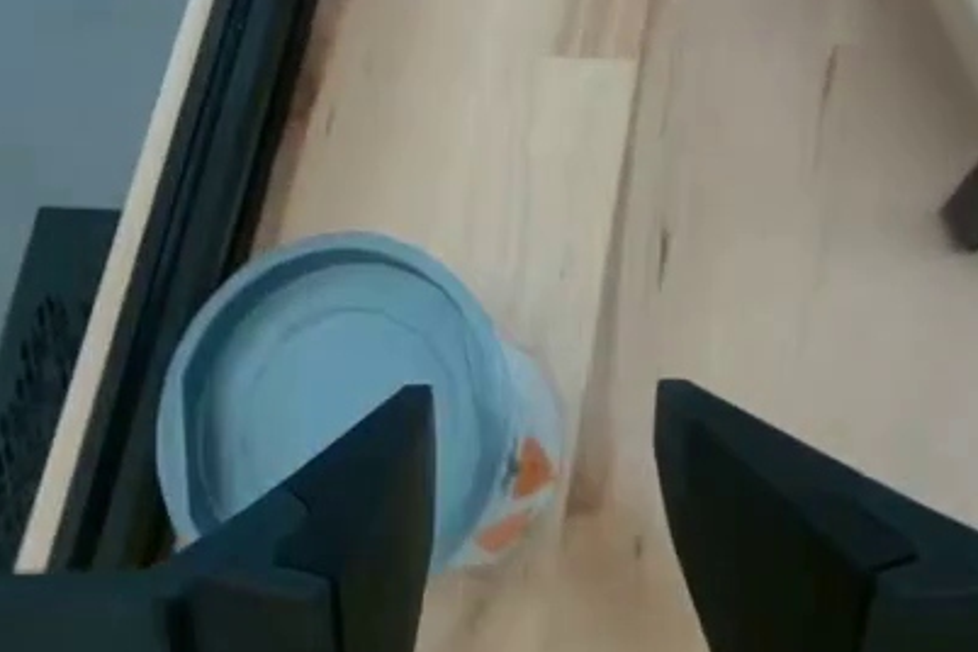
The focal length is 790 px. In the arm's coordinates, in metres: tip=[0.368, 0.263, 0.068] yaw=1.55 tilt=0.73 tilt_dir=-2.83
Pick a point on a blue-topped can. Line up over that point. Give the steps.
Blue-topped can: pixel (322, 407)
Where the gripper would land: (614, 473)
Offset right in the image ≈ -0.048 m
Offset up in the image ≈ 0.008 m
Image right, in the arm's axes = (cos(yaw), sin(yaw)) = (cos(1.55), sin(1.55)) = (0.021, 1.000)
Image up, in the arm's axes = (-sin(yaw), cos(yaw)) = (-1.000, 0.021)
Move = offset right × image right + offset up × image up = -0.048 × (0.021, 1.000) + 0.008 × (-1.000, 0.021) = (-0.009, -0.048) m
Target = tip + move = (0.368, 0.263) + (-0.009, -0.048) = (0.359, 0.215) m
Distance to move = √((-0.009)² + (-0.048)²) = 0.049 m
Lined up before the move (within 0.02 m)? 0.049 ≥ 0.02, so no
